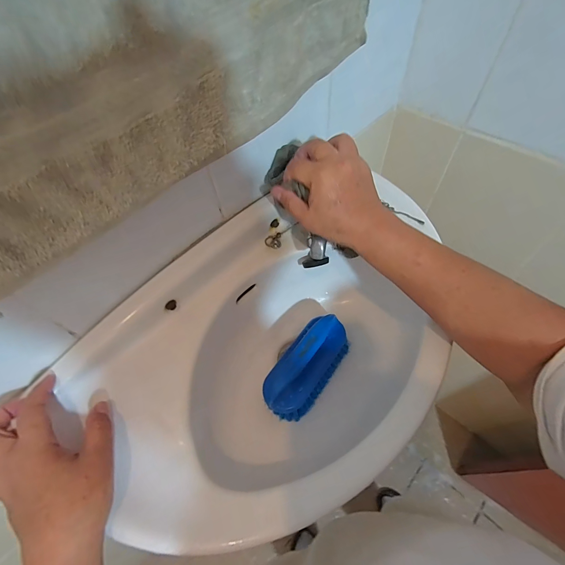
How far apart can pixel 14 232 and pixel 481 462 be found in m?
1.436

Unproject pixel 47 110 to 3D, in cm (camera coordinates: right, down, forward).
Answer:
(-12.3, -9.0, 16.2)

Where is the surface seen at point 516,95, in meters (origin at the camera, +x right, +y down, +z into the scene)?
(0.342, -0.273, 0.450)

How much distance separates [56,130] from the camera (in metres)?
0.170

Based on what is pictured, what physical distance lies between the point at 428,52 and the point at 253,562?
1.484 m

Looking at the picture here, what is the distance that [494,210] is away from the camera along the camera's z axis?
0.574 meters

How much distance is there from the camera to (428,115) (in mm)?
521

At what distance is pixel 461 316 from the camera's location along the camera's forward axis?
287 millimetres

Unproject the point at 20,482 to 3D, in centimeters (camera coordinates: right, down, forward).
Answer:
(-19.6, 15.0, 23.1)

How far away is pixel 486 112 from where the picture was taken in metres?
0.476

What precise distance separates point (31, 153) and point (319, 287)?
0.375 metres

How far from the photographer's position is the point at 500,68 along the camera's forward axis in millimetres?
438

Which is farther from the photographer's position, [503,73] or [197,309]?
[503,73]

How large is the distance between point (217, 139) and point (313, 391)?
1.013 ft

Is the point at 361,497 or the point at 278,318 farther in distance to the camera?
the point at 361,497

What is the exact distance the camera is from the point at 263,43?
233 millimetres

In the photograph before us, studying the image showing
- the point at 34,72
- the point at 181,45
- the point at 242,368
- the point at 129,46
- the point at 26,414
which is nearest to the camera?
the point at 34,72

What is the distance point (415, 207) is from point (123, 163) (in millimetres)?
363

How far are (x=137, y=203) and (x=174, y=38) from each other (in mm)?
108

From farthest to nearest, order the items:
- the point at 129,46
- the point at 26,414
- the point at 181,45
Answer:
the point at 26,414
the point at 181,45
the point at 129,46

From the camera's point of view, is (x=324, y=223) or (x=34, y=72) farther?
(x=324, y=223)

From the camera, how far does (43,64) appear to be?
150mm

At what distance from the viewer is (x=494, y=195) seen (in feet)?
1.821
